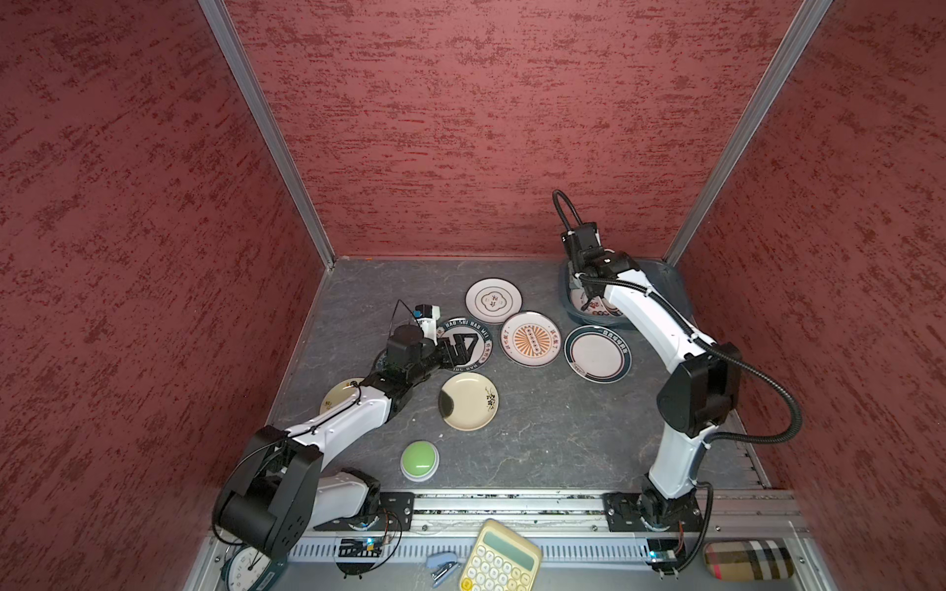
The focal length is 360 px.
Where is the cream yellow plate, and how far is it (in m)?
(476, 399), 0.917 m
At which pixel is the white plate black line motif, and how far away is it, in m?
(493, 299), 1.127 m
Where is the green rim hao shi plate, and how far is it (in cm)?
(481, 353), 99.8 cm
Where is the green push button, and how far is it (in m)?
(420, 460), 0.801 m
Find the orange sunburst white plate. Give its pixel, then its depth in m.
(527, 337), 1.036 m
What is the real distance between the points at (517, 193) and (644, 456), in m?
0.774
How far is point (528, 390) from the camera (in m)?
0.936
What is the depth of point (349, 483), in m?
0.615
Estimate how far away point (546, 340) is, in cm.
103.0
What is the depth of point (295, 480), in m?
0.421
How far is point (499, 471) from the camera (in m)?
0.811
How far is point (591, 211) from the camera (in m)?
1.128
